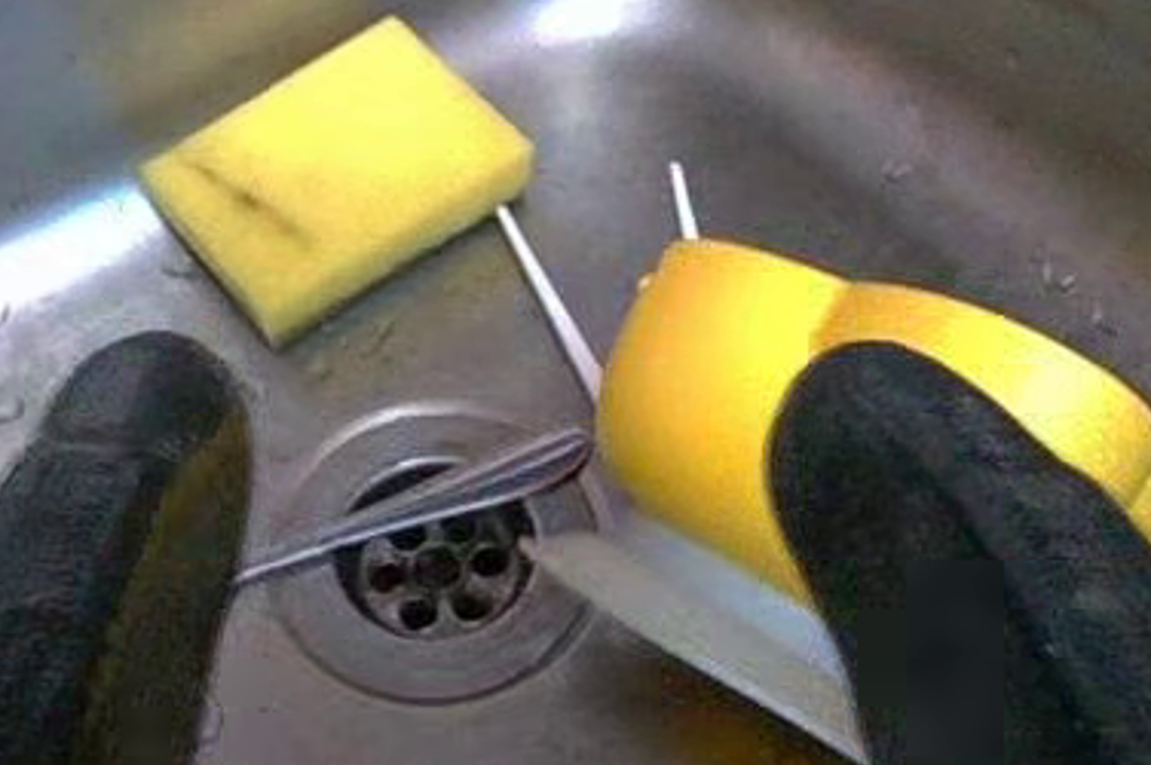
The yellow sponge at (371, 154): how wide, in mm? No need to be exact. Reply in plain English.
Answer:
The estimated width of the yellow sponge at (371, 154) is 91 mm.
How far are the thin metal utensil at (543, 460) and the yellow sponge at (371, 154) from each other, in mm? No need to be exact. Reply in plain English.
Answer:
The segment joining the thin metal utensil at (543, 460) and the yellow sponge at (371, 154) has a length of 101 mm.
